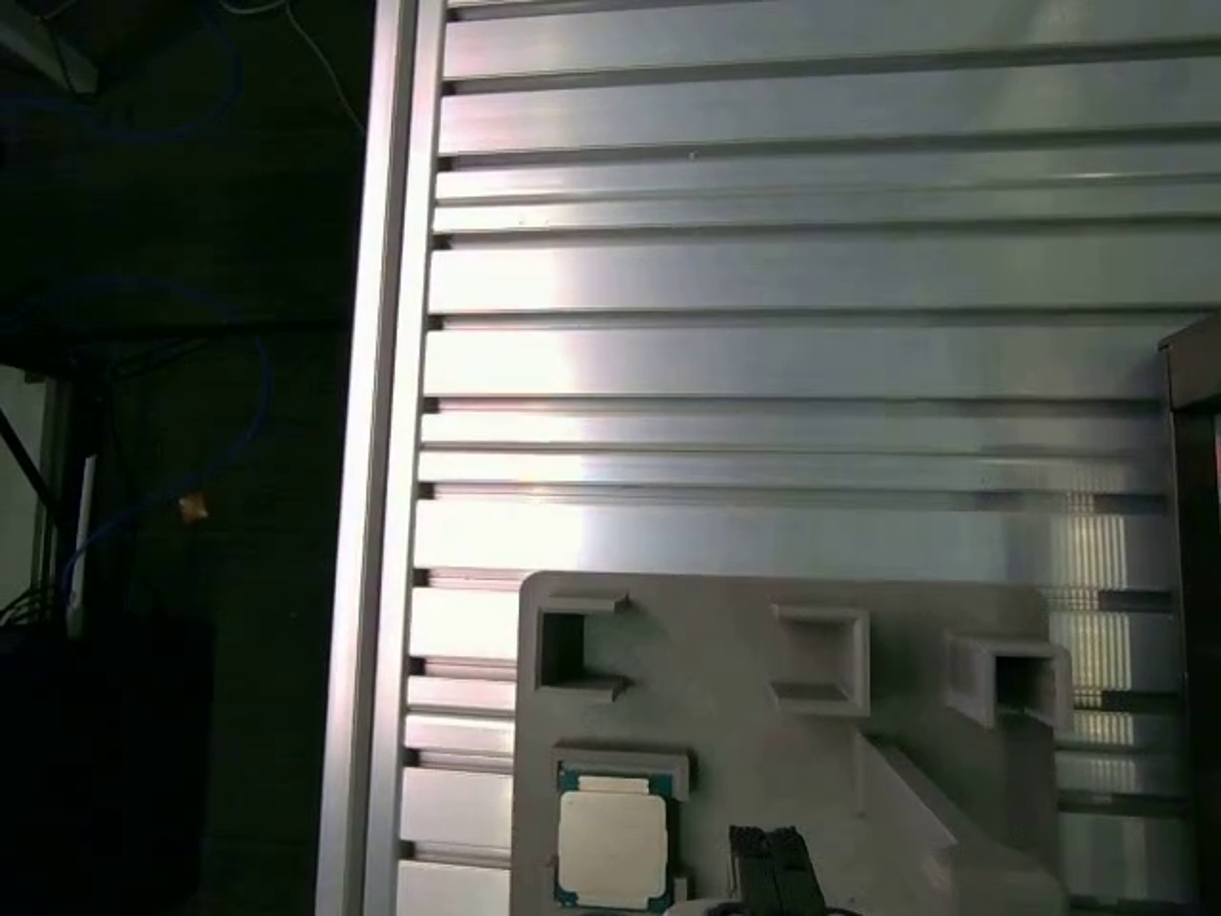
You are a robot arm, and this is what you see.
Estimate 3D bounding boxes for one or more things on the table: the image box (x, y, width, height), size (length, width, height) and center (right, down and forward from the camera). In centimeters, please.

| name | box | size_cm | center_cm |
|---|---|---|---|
| gray plastic fixture | [944, 632, 128, 99] | [3.4, 3.2, 4.3] | [14.7, 8.2, 28.3] |
| gray plastic fixture | [771, 603, 99, 115] | [3.9, 3.3, 4.3] | [7.9, 7.5, 29.3] |

